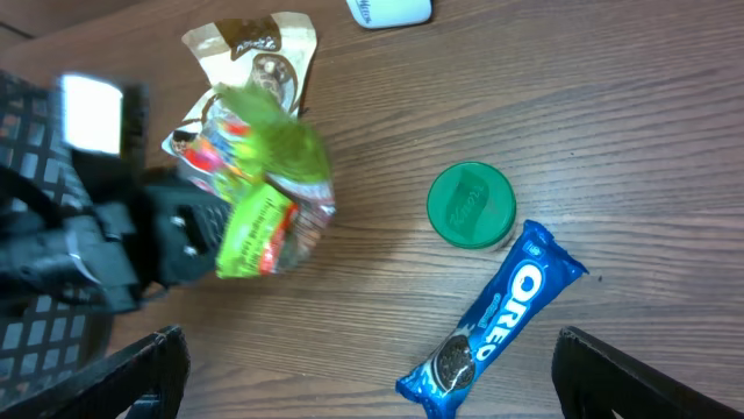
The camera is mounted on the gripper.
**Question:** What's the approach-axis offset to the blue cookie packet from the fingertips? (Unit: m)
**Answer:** The blue cookie packet: 0.180 m.

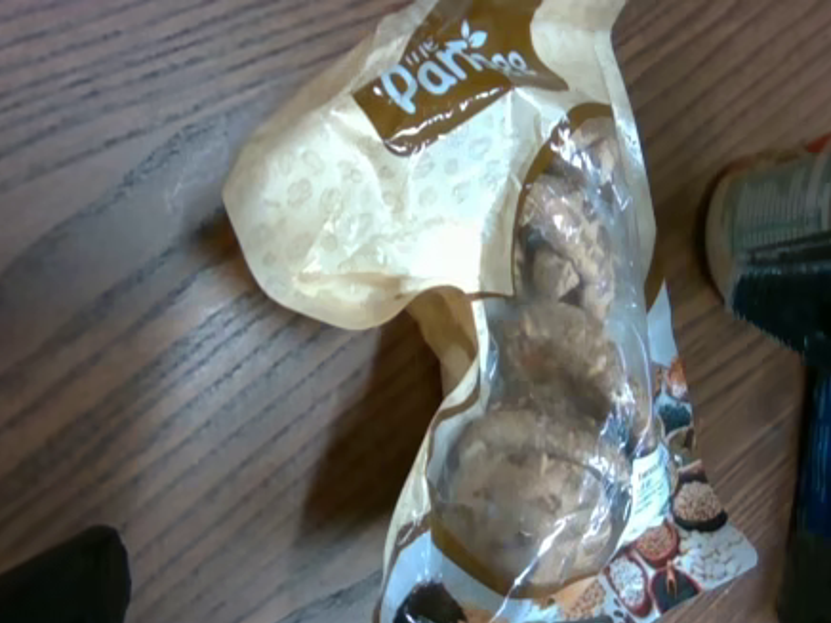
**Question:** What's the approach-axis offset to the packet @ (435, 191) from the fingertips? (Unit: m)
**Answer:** The packet @ (435, 191): 0.085 m.

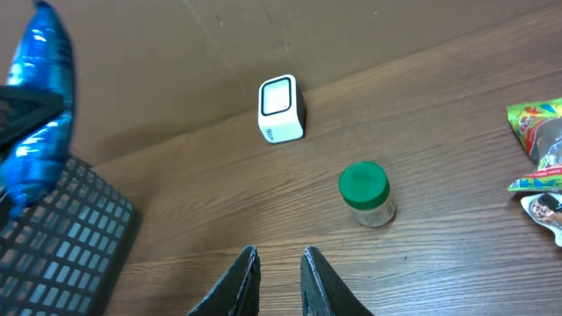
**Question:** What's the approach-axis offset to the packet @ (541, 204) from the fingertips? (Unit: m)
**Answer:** The packet @ (541, 204): 0.207 m.

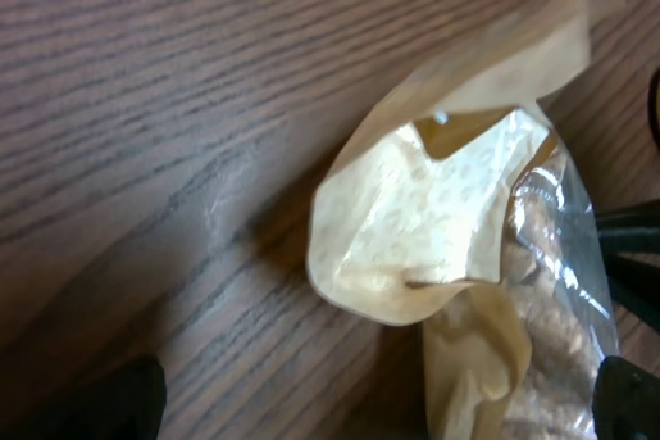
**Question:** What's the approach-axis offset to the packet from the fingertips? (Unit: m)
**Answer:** The packet: 0.039 m.

